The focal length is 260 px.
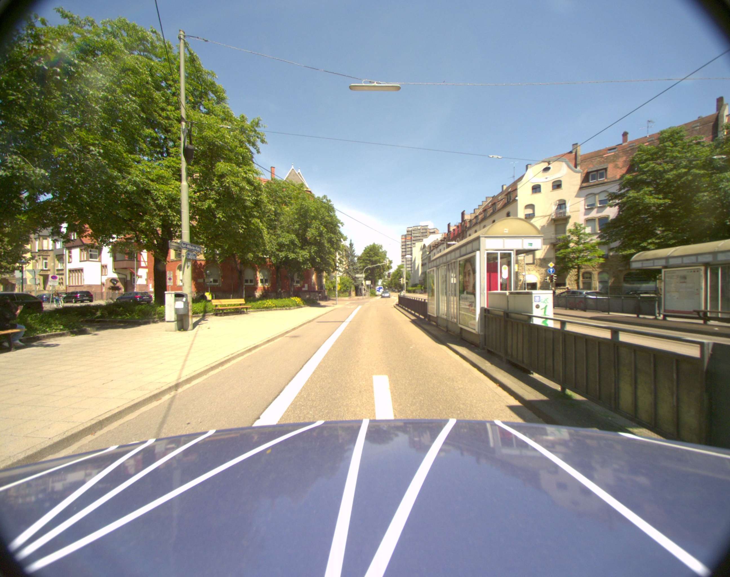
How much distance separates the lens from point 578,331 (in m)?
9.63

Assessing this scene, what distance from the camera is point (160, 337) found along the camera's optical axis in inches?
321

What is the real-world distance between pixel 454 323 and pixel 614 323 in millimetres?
8615

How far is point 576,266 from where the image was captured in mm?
32569

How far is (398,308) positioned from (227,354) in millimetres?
14939

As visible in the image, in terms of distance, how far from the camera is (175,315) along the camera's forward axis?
823 centimetres

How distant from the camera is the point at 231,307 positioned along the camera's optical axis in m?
14.5

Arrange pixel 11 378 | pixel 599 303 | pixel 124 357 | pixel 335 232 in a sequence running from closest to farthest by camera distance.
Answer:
pixel 11 378
pixel 124 357
pixel 599 303
pixel 335 232

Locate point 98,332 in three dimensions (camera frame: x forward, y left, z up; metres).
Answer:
(8.88, 9.26, -1.42)

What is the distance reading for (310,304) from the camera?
961 inches

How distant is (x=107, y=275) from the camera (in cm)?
4168

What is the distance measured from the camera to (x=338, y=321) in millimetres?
13574

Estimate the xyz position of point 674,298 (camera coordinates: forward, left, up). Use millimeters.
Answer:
(10169, -12223, -287)

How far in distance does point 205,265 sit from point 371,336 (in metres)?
30.2

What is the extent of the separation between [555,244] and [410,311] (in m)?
32.3

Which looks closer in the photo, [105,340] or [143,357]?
[143,357]

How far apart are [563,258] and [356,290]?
124ft

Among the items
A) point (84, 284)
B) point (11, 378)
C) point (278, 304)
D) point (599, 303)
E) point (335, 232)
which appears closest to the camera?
point (11, 378)

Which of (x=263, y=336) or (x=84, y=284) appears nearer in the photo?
(x=263, y=336)

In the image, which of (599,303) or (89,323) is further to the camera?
(599,303)

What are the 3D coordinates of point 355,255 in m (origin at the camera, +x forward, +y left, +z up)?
(58.09, 2.52, 8.08)

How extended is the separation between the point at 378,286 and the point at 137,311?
183 feet

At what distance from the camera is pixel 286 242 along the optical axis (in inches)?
791
